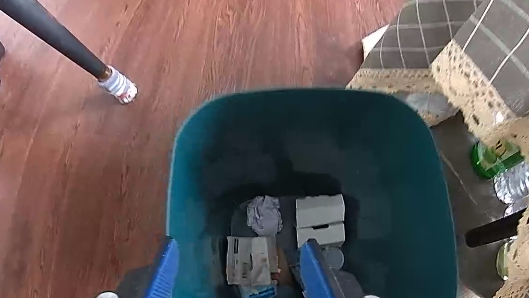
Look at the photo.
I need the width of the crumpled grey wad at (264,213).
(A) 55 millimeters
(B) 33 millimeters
A
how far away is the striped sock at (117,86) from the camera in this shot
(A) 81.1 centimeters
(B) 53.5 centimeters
B
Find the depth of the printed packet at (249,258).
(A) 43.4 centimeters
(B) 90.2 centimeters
A
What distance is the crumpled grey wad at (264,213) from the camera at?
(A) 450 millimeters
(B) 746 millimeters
A
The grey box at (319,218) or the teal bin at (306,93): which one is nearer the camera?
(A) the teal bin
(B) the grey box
A
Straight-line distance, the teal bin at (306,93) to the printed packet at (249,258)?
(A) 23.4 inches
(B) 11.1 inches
B
